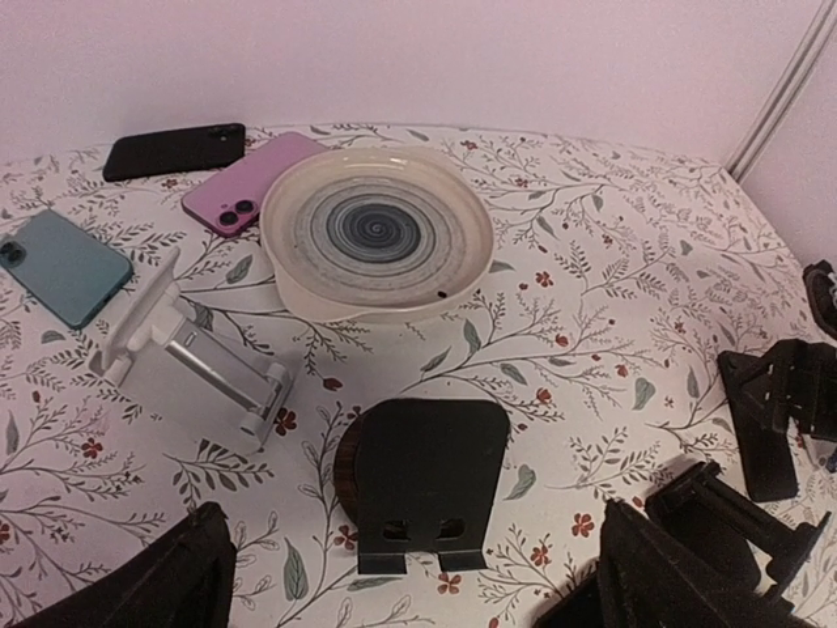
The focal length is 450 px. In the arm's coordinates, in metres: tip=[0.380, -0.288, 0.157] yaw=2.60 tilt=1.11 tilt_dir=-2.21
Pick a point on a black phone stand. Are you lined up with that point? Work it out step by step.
Black phone stand: pixel (428, 454)
Where the gripper would land if lowered straight down: (364, 570)
Offset right in the image: about 0.023 m
Offset up in the image: about 0.050 m
Image right, in the arm's axes = (cos(yaw), sin(yaw)) = (cos(2.60), sin(2.60)) = (-0.857, 0.516)
Image up, in the arm's axes = (-sin(yaw), cos(yaw)) = (-0.516, -0.857)
Move = offset right * image right + offset up * image up = 0.023 * (-0.857, 0.516) + 0.050 * (-0.516, -0.857) = (-0.046, -0.031) m
Target = tip + move = (0.380, -0.288) + (-0.046, -0.031) = (0.334, -0.319) m
Length of the move = sqrt((-0.046)^2 + (-0.031)^2) = 0.055 m
Lined up (within 0.02 m)? 0.055 >= 0.02, so no
